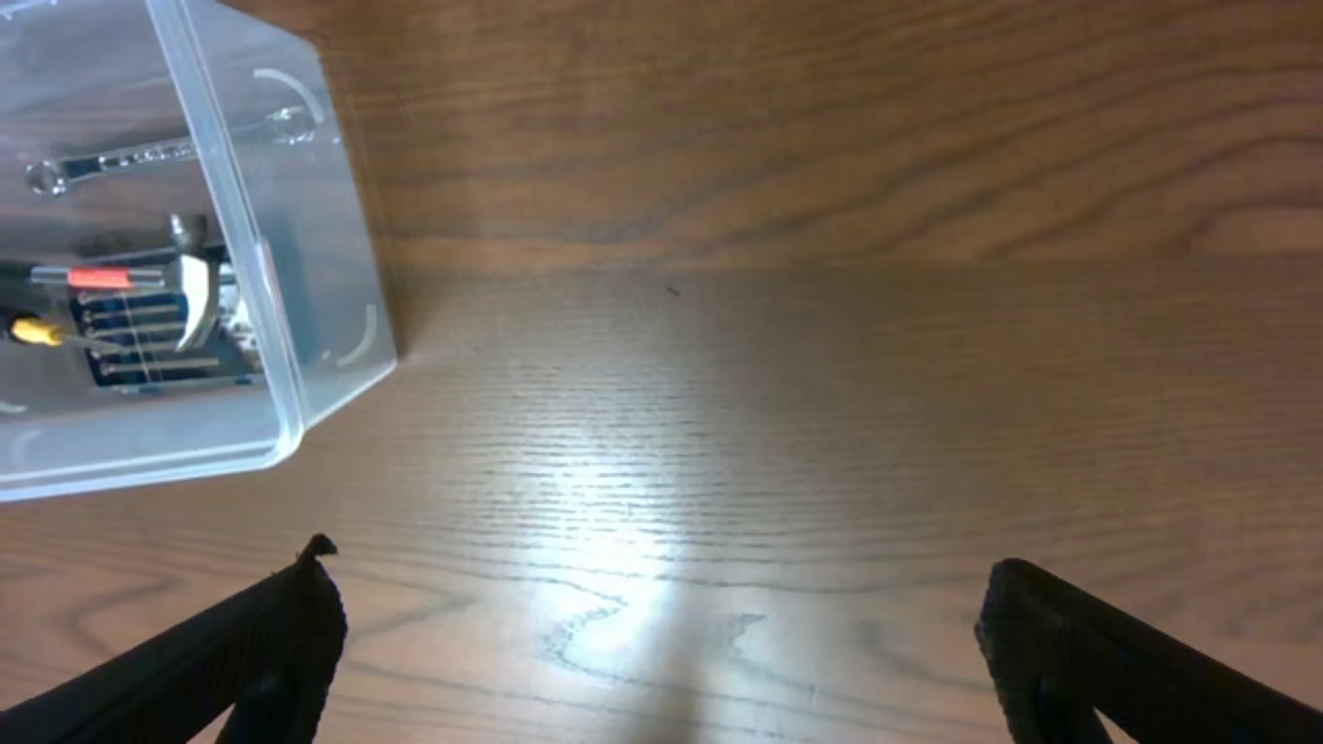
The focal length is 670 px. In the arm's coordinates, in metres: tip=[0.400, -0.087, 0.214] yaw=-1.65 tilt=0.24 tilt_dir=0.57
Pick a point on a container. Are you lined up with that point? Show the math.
Container: pixel (131, 73)
Going straight down, the gripper lands at: (729, 330)
Error right in the picture ≈ -0.295 m
Error up in the picture ≈ 0.120 m
Picture right, in the arm's axes = (cos(yaw), sin(yaw)) = (cos(-1.65), sin(-1.65)) = (-0.079, -0.997)
Picture up, in the arm's axes = (-sin(yaw), cos(yaw)) = (0.997, -0.079)
Move = error right · picture right + error up · picture up = -0.295 · (-0.079, -0.997) + 0.120 · (0.997, -0.079) = (0.143, 0.285) m
Target = tip + move = (0.400, -0.087) + (0.143, 0.285) = (0.543, 0.198) m
Length of the move = √(0.143² + 0.285²) = 0.319 m
Lined up (within 0.02 m)? 0.319 ≥ 0.02, so no
